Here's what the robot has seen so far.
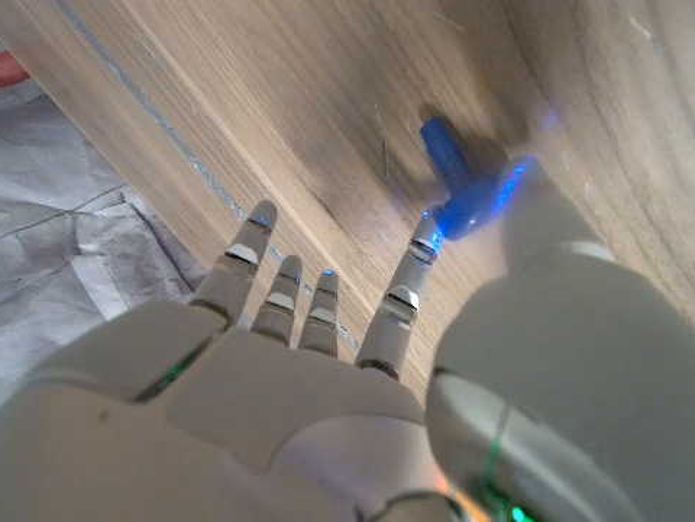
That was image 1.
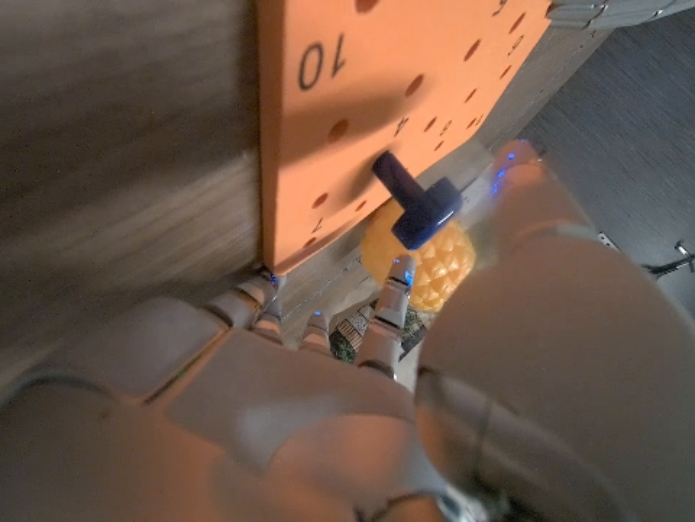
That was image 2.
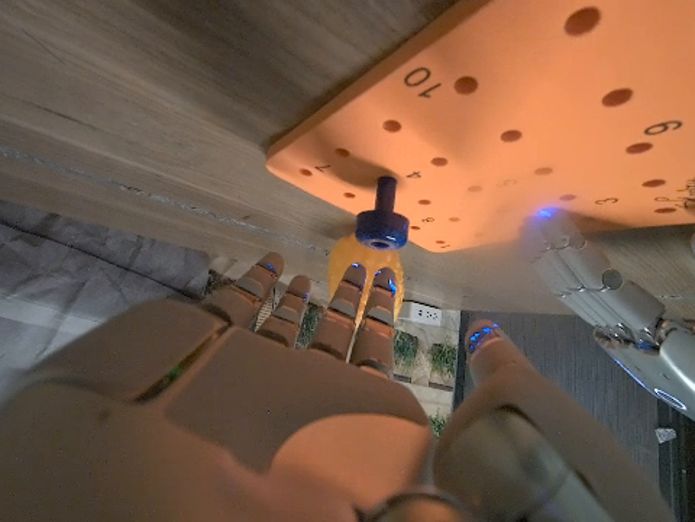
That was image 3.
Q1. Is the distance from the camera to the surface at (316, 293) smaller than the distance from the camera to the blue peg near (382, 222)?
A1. No.

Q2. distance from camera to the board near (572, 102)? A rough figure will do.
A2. 14 cm.

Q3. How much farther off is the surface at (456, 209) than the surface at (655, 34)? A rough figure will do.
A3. 15 cm.

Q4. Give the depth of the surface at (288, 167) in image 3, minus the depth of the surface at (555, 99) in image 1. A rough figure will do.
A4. 10 cm.

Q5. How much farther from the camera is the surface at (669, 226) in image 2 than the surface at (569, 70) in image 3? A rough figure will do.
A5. 138 cm.

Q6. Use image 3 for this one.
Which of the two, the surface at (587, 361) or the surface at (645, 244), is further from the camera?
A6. The surface at (587, 361).

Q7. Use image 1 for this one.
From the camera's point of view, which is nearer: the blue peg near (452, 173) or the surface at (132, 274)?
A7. The blue peg near (452, 173).

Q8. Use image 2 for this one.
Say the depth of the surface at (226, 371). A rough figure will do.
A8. 7 cm.

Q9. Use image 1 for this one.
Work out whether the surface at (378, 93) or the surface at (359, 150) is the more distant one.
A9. The surface at (359, 150).

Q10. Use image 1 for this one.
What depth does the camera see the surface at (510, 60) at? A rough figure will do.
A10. 12 cm.

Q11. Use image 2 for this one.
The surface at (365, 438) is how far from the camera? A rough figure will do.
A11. 6 cm.

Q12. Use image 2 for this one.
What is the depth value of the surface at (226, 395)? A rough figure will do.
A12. 6 cm.

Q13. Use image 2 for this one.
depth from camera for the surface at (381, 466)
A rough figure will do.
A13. 6 cm.

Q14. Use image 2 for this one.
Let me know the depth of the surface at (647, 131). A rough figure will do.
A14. 140 cm.

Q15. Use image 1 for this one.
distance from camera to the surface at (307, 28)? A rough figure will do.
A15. 17 cm.

